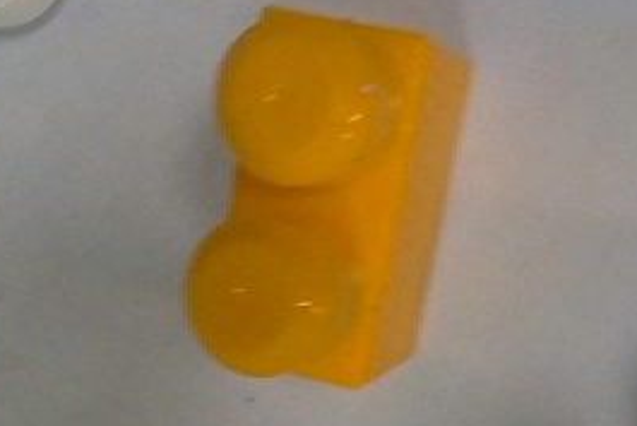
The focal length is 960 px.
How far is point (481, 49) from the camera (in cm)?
21.0
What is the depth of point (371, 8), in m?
0.216
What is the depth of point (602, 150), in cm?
20.5
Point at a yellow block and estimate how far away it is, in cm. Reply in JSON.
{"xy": [340, 111], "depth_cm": 16.4}
